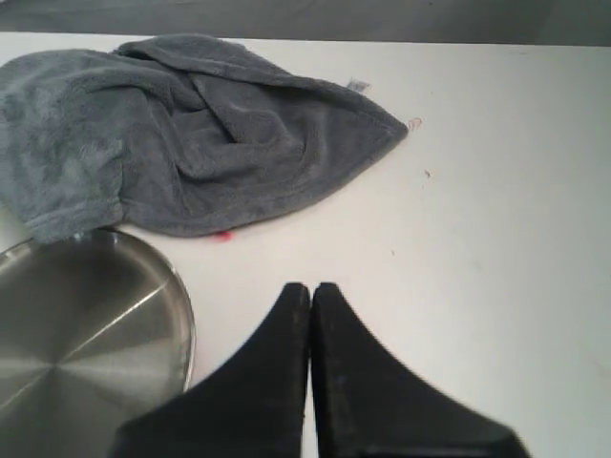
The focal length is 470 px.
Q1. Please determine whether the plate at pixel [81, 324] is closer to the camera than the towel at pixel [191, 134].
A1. Yep.

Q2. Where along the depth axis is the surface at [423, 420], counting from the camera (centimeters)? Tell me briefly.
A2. Seen from the camera, the surface at [423, 420] lies at a depth of 5.8 centimeters.

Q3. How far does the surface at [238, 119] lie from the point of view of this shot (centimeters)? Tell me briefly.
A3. Measured from the camera, the surface at [238, 119] is 52.2 centimeters away.

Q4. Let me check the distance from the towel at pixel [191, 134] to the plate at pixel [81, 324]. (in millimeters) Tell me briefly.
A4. From the towel at pixel [191, 134] to the plate at pixel [81, 324] it is 227 millimeters.

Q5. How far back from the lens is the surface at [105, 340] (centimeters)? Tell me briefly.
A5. Seen from the camera, the surface at [105, 340] lies at a depth of 43.2 centimeters.

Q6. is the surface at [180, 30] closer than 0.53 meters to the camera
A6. Nope.

